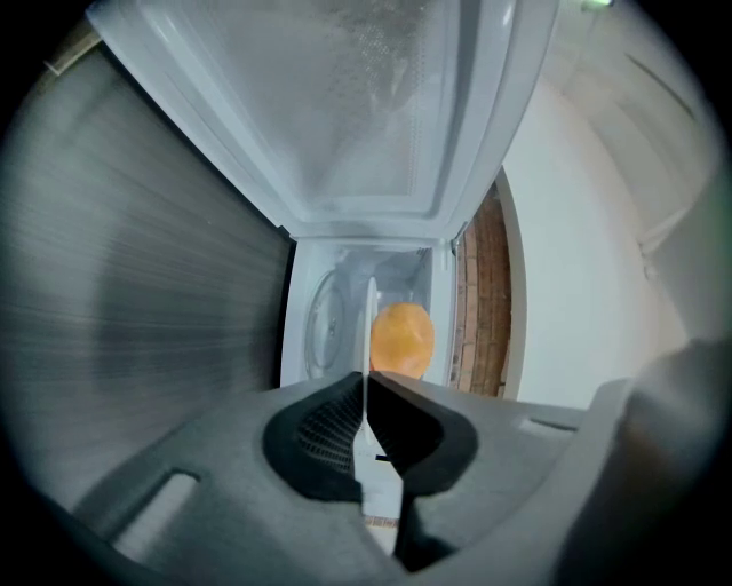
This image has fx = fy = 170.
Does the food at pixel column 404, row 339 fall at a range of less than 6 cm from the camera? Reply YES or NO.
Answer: NO
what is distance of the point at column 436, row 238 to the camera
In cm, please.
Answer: 21.0 cm
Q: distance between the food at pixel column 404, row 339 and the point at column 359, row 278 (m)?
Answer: 0.354 m
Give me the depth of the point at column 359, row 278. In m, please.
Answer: 0.478 m
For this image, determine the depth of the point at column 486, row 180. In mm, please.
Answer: 110 mm
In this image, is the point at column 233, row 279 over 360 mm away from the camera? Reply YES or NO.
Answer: NO
